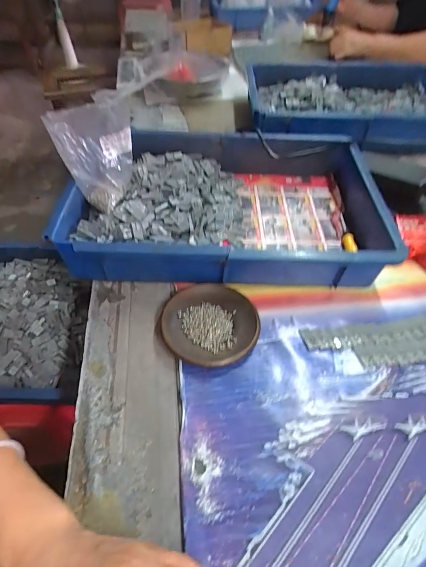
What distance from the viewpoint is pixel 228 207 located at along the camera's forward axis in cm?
56.3

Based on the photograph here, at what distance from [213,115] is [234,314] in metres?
0.64

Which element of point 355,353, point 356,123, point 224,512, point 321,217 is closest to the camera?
point 224,512

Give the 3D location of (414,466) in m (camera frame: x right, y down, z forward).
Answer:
(0.191, 0.174, 0.332)

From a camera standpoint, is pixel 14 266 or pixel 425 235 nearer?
pixel 425 235

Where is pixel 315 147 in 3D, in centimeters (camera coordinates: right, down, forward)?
(17.3, -23.0, 59.1)

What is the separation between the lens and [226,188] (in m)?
0.59

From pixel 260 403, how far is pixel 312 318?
0.13m

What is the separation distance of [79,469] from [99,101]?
0.42 metres

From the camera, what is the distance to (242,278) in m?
0.45

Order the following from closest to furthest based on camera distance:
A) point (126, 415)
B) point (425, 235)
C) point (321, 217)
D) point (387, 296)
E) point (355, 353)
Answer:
point (126, 415), point (355, 353), point (387, 296), point (425, 235), point (321, 217)

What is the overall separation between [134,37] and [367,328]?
51.23 inches

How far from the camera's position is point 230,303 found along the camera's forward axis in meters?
0.43

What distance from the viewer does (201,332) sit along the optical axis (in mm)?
406

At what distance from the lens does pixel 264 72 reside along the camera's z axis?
2.626 ft

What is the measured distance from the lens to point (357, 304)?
17.82 inches

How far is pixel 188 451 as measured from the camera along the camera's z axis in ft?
1.09

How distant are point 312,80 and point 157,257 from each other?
0.65 meters

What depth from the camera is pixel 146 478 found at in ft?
1.04

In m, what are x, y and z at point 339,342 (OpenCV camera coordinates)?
(0.150, 0.070, 0.414)

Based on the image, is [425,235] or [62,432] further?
[62,432]

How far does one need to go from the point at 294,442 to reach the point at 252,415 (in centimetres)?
4.7

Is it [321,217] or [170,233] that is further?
[321,217]
